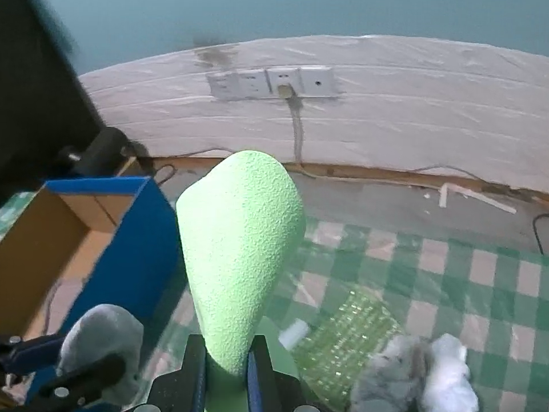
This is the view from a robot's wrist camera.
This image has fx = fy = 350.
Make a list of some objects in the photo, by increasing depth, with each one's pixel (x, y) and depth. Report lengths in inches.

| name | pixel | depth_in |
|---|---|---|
| white wall socket | [316, 80] | 29.1 |
| white wall socket | [277, 76] | 30.5 |
| white wall socket | [252, 83] | 32.3 |
| white wall socket | [223, 85] | 33.8 |

